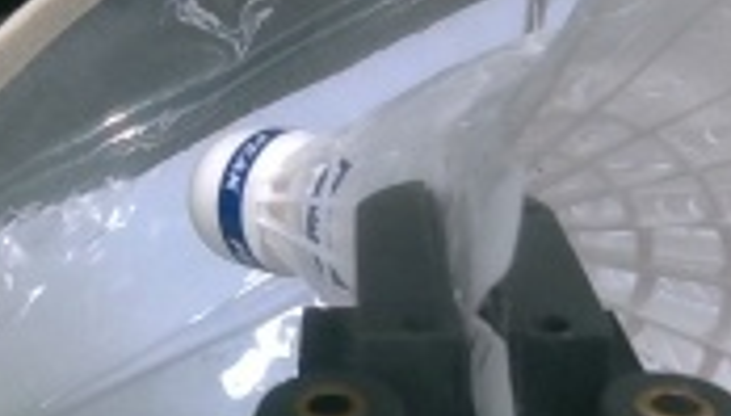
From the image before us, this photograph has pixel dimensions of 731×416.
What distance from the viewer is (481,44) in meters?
0.430

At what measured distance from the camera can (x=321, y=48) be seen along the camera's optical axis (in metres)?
0.437

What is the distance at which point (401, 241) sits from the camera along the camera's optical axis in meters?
0.095

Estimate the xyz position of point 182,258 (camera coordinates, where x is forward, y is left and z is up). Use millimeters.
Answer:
(367, 73, -20)

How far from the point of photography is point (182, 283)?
36.0 centimetres

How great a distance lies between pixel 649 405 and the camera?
0.069 metres

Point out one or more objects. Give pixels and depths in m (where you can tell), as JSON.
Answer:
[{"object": "bag", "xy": [2, 65], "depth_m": 0.147}, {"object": "blue-banded cork", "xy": [262, 203]}]

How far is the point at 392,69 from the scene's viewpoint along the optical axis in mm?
425

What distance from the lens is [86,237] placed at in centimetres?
37.9

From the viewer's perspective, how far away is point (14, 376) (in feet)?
1.115
